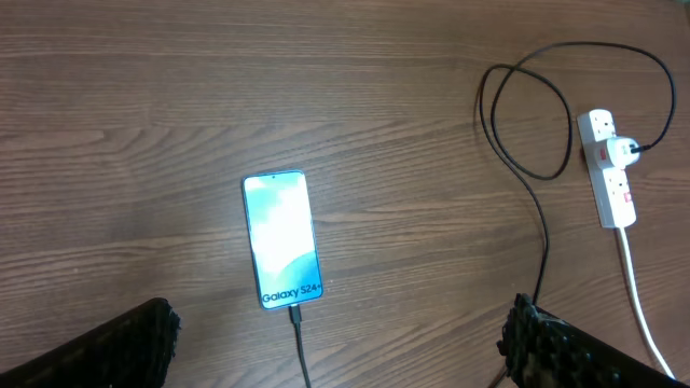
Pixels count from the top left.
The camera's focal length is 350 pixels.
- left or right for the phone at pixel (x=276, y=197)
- Hmm, left.
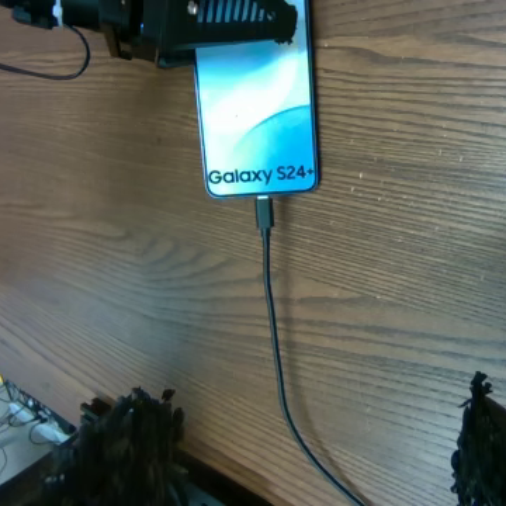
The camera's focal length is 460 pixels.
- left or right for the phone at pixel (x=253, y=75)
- Hmm, left.
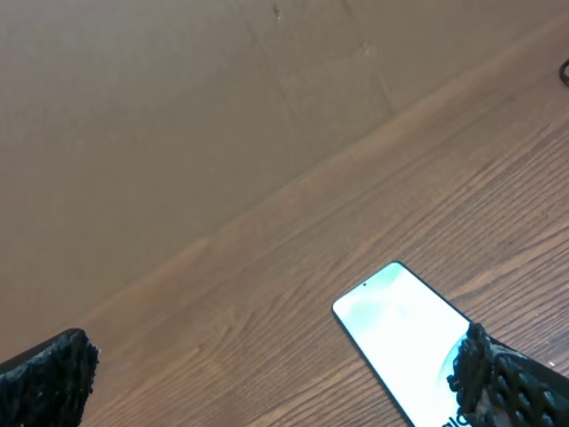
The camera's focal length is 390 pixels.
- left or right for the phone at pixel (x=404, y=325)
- Hmm, right.
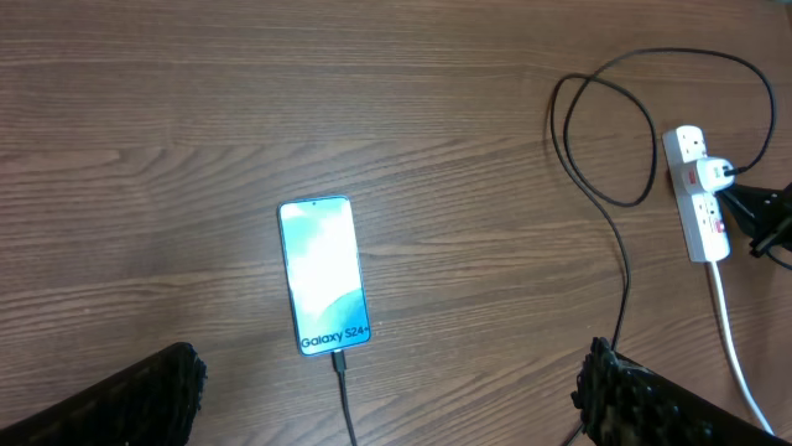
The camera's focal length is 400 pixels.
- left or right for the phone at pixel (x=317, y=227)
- Hmm, left.
